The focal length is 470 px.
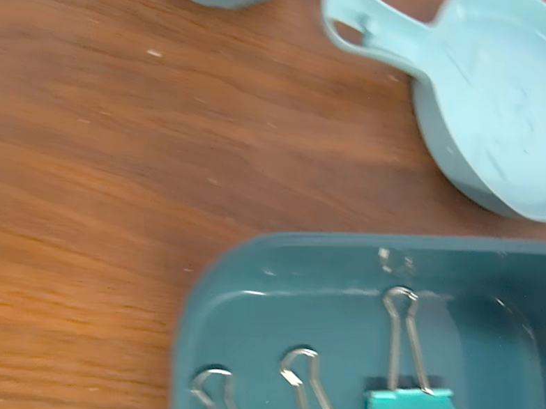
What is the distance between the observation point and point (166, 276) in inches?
9.72

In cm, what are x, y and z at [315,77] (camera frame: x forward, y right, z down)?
(30.7, 2.5, -7.3)

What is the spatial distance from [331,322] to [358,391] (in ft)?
0.126

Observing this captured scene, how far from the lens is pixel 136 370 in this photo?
0.230 meters

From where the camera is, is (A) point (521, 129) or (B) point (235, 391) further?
(A) point (521, 129)

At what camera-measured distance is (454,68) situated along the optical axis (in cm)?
32.4

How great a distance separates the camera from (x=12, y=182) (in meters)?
0.229

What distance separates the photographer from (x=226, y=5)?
0.285 m

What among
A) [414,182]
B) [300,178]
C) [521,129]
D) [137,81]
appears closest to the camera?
[137,81]

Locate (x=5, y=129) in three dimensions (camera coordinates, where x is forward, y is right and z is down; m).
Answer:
(0.233, -0.141, -0.037)

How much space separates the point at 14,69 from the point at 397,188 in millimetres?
234

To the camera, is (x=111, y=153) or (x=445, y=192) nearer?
(x=111, y=153)

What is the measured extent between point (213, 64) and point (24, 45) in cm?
10.6

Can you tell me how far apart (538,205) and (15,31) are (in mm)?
341

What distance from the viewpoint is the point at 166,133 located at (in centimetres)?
26.4

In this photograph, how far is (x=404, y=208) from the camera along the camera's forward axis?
31.0 cm

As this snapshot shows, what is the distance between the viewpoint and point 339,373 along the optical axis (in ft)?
0.872

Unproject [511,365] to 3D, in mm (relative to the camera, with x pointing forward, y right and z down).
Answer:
(306, 144, 94)

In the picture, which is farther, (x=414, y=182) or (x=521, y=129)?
(x=521, y=129)

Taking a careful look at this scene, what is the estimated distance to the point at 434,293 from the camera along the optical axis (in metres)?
0.298

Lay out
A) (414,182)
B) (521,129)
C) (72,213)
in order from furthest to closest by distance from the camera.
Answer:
(521,129) → (414,182) → (72,213)

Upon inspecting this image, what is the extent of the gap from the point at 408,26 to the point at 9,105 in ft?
0.764

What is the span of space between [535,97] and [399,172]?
0.123 meters
